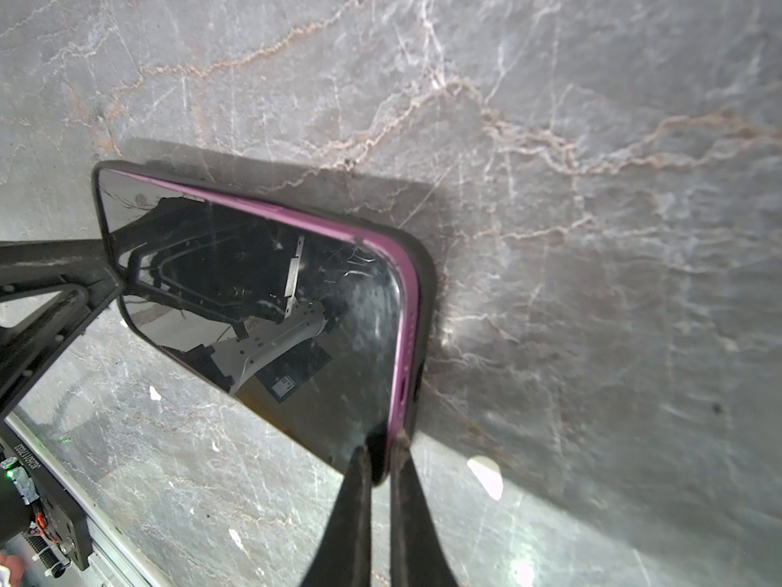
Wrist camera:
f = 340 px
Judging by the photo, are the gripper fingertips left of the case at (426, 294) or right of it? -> left
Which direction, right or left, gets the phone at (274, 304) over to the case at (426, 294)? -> right
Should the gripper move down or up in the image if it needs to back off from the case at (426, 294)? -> down
